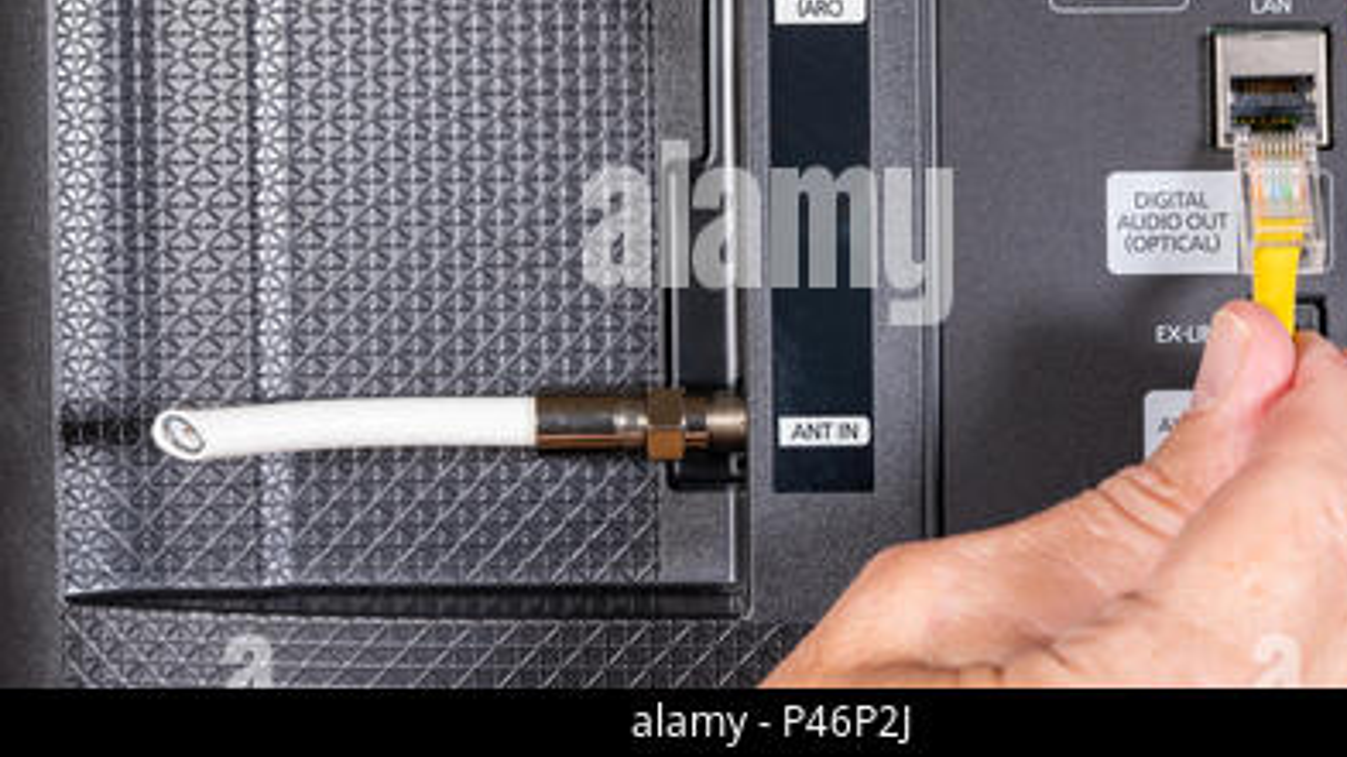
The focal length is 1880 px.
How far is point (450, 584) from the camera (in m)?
0.27
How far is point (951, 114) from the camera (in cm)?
26.1
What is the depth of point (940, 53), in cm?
26.1
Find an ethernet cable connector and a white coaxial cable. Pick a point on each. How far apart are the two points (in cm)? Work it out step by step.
Ethernet cable connector: pixel (1280, 214), depth ≈ 24.8 cm
White coaxial cable: pixel (460, 426), depth ≈ 25.6 cm
Gap in the image plane ≈ 11.3 cm
Depth gap = 25.6 - 24.8 = 0.8 cm
Total distance = √(gap in the image plane² + depth gap²) = √(11.3² + 0.8²) = 11.3 cm
